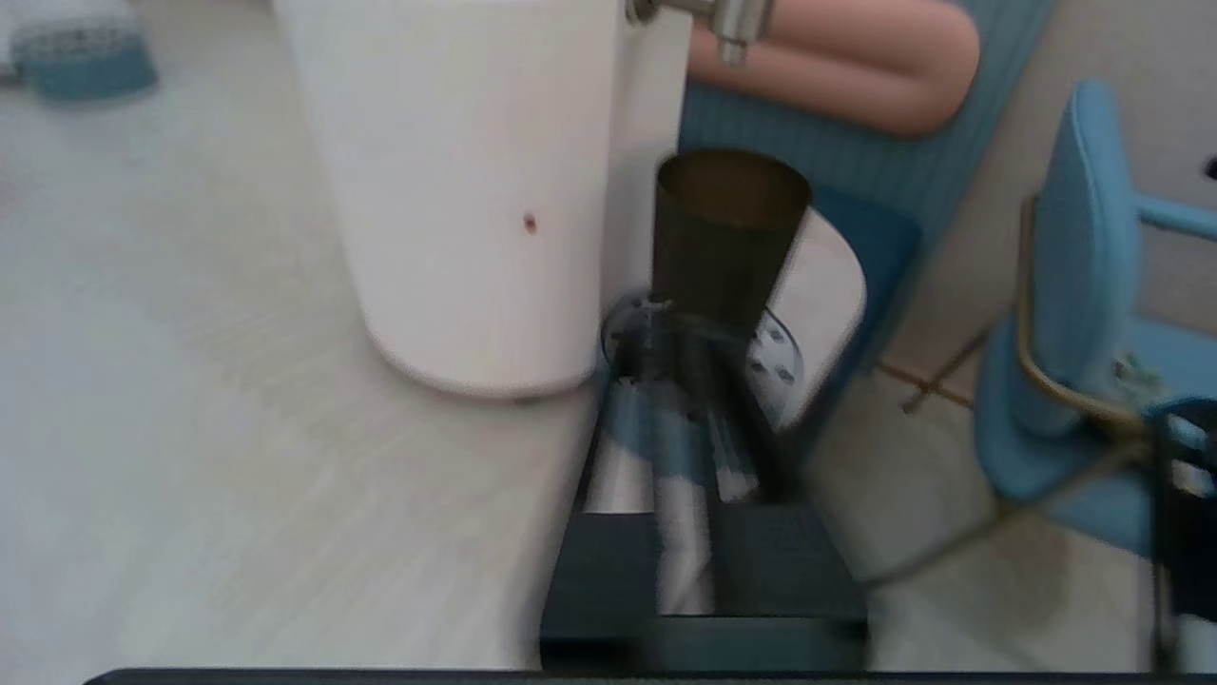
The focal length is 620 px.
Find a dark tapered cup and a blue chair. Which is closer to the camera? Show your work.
Dark tapered cup: pixel (727, 239), depth: about 27.5 cm
Blue chair: pixel (1074, 286), depth: about 65.8 cm
Compare the depths: 27.5 < 65.8
Closer to the camera: dark tapered cup
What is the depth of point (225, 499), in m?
0.330
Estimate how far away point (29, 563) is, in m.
0.300
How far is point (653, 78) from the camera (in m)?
0.305
